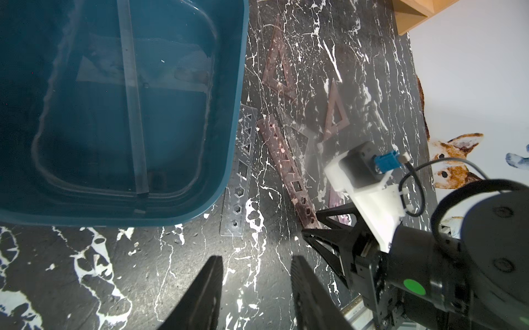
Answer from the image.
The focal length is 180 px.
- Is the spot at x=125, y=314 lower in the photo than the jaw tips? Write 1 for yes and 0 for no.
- 1
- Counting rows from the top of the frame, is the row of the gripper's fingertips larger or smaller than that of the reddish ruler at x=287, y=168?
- larger
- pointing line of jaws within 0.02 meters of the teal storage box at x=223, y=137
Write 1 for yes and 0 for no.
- 0
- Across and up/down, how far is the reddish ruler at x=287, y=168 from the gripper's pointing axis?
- 0.044 meters to the right; 0.046 meters down
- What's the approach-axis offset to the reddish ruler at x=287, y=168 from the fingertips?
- 0.179 meters
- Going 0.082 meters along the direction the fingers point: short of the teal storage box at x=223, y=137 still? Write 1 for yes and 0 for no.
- 1
